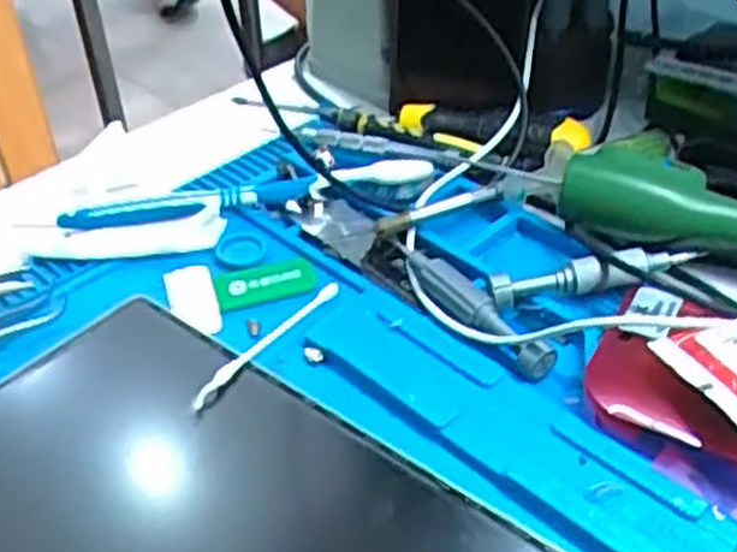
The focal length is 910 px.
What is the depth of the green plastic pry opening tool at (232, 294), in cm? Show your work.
Edges: (165, 295), (314, 285)
Real span across the view ≈ 6.8 cm
Apparent span = sqrt((314 - 165)^2 + (295 - 285)^2) = 149 px
Depth = focal length * real span / apparent span = 910 * 6.8 / 149 = 41.5 cm
